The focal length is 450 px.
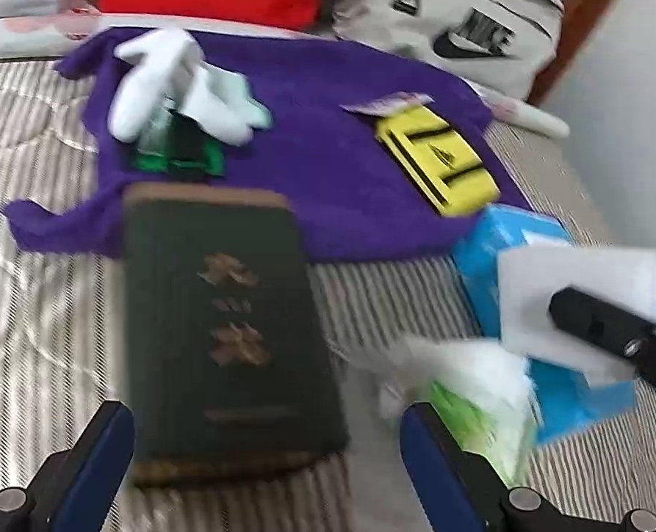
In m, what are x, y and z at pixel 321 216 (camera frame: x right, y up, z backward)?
(-0.003, 0.028, -0.251)

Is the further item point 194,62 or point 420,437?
point 194,62

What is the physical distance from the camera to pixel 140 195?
18.0 cm

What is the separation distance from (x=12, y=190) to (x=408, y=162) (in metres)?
0.288

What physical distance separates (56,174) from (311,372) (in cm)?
20.6

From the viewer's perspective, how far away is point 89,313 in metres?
0.201

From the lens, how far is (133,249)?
0.535 ft

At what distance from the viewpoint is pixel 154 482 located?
15.7 cm

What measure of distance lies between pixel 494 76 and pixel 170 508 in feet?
1.866

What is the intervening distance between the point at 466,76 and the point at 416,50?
77mm

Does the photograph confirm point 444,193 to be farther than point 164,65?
Yes

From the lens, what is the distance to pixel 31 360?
0.573 ft

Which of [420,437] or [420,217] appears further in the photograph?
[420,217]

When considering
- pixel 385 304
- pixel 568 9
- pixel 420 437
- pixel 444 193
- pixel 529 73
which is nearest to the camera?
pixel 420 437

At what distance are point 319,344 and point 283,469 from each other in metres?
0.056

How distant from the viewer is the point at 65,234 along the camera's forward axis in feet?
0.626

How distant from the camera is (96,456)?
8.3 centimetres

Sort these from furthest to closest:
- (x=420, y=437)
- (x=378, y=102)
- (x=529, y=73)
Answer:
(x=529, y=73) → (x=378, y=102) → (x=420, y=437)

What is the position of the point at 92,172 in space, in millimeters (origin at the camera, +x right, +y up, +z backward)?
(-146, 61, -253)

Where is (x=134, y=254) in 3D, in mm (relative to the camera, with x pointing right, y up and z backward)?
(-74, 5, -162)

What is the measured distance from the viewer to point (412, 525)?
0.203m

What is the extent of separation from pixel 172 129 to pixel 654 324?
0.952 ft

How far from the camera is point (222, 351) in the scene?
0.151 meters
